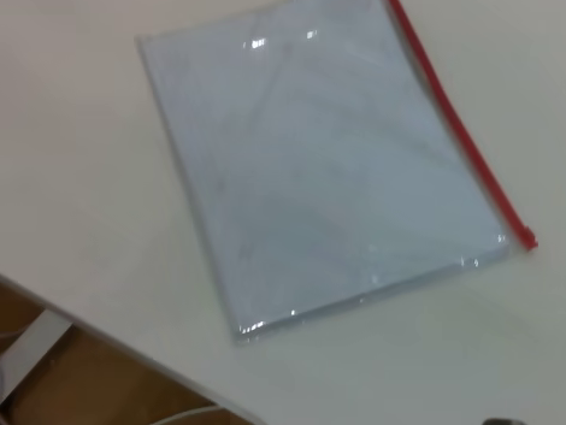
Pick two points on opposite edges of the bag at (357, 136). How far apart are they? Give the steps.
True size ≈ 23.3 cm
Edges: (187, 192), (451, 106)
Apparent size = √((451 − 187)² + (192 − 106)²) = 278 px
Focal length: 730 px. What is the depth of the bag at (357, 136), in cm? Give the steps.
Distance = focal length × true size / apparent size = 730 × 23.3 / 278 = 61.2 cm
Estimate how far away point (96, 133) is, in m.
0.598
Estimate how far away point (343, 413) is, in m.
0.485
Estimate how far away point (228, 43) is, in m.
0.656
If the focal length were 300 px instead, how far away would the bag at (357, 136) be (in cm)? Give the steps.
Distance = focal length × true size / apparent size = 300 × 23.3 / 278 = 25.1 cm
